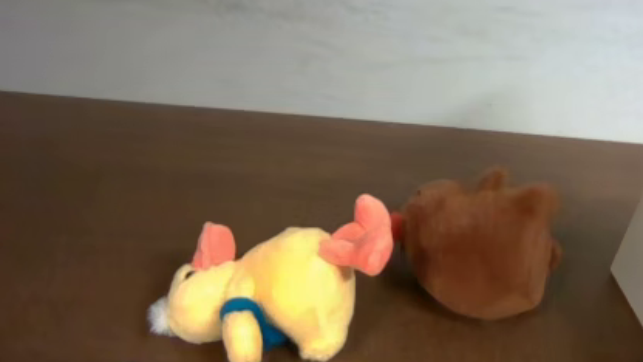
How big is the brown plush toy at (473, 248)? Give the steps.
Actual span ≈ 9.7 cm
Edges: (409, 261), (549, 233)
Apparent span = √((549 − 409)² + (261 − 233)²) = 143 px
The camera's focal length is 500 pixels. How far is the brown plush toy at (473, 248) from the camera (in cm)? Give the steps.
Depth = focal length × actual span / apparent span = 500 × 9.7 / 143 = 33.9 cm
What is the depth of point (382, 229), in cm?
29.8
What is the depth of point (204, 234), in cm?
31.2
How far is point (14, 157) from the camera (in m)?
0.479
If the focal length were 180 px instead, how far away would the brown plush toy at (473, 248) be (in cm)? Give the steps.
Depth = focal length × actual span / apparent span = 180 × 9.7 / 143 = 12.2 cm
